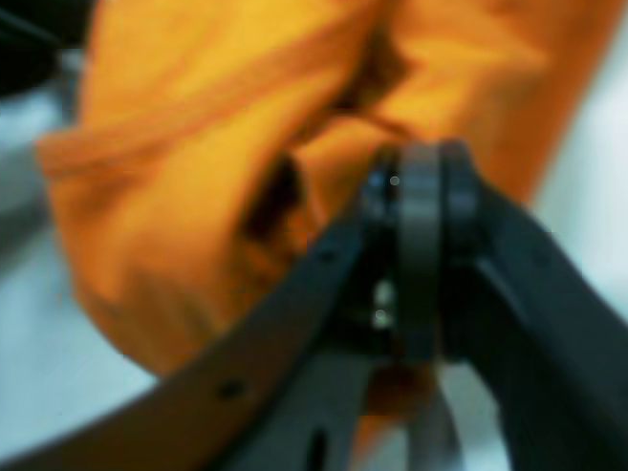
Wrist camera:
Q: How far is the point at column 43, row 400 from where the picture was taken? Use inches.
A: In this image, the depth of the point at column 43, row 400 is roughly 10.1 in.
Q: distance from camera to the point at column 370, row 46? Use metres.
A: The distance between the lens and the point at column 370, row 46 is 0.161 m.
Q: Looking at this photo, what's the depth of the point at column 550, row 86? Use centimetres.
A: The distance between the lens and the point at column 550, row 86 is 13.8 cm.
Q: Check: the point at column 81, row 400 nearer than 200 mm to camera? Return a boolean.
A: false
